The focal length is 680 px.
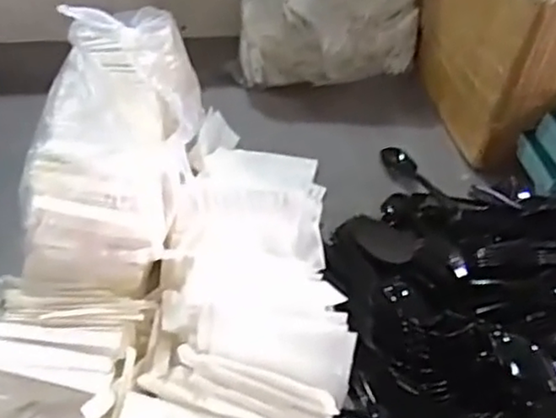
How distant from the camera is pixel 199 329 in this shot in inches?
20.68

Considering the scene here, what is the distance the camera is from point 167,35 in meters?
0.650

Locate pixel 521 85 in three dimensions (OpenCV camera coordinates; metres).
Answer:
(0.250, -0.126, 0.692)

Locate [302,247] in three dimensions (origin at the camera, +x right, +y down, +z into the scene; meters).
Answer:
(0.022, 0.035, 0.604)

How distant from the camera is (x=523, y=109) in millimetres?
711

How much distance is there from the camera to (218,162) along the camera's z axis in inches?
27.45

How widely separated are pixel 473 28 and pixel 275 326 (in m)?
0.423

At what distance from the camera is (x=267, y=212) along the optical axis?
0.613 meters

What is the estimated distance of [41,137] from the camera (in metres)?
0.604

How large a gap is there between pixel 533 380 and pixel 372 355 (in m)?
0.128

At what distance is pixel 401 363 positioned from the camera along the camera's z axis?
0.526m

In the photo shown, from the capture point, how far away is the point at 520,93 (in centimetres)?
69.8

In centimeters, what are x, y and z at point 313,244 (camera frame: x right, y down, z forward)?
(3.2, 3.2, 60.8)

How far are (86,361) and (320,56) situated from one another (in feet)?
1.661

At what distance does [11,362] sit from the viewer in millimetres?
488

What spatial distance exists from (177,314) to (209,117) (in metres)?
0.282
